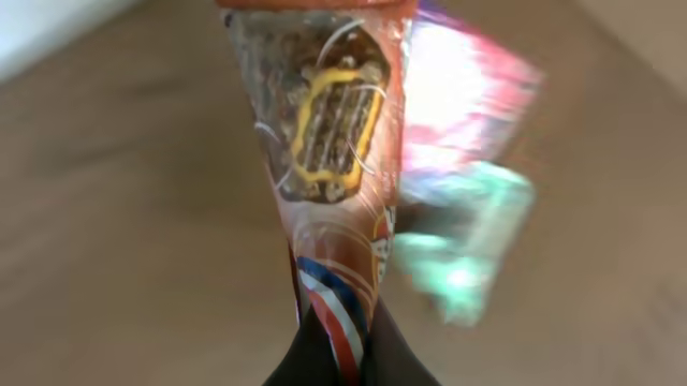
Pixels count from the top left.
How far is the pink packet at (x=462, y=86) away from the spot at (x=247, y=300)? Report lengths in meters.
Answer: 0.215
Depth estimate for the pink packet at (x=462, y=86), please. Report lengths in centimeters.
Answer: 24.4
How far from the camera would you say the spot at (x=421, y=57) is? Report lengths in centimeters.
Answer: 24.0
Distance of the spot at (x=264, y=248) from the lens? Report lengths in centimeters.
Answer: 25.8
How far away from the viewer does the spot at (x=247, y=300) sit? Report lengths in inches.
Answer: 9.8
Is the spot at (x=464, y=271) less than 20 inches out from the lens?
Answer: Yes.
